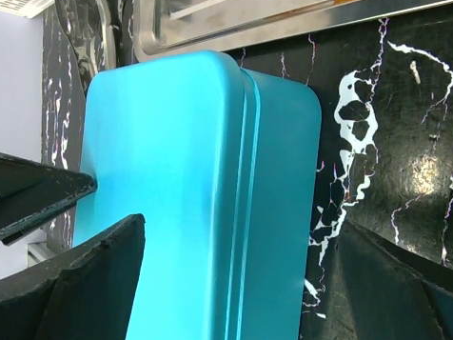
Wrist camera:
The teal plastic box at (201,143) is on the left or the right of the end effector?
=> Left.
How far laterally do the gripper fingers have to travel to be aligned with the metal tray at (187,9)?
=> Left 4.1 cm.
Depth to the teal plastic box, please.
=> 18.3 cm.
What distance is the metal tray from the camera at?
=> 30.0 cm.
